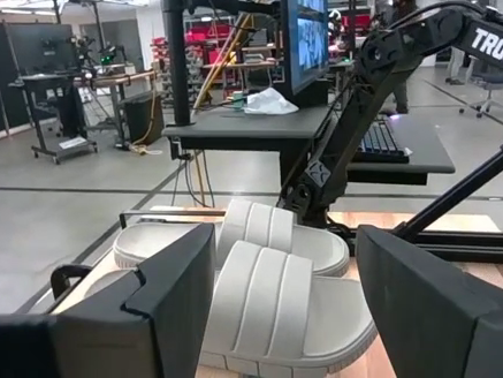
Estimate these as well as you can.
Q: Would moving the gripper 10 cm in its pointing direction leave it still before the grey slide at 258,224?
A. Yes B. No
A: A.
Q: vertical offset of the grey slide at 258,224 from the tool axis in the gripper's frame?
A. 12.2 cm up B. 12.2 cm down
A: B.
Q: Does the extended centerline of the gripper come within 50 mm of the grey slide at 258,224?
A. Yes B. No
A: B.
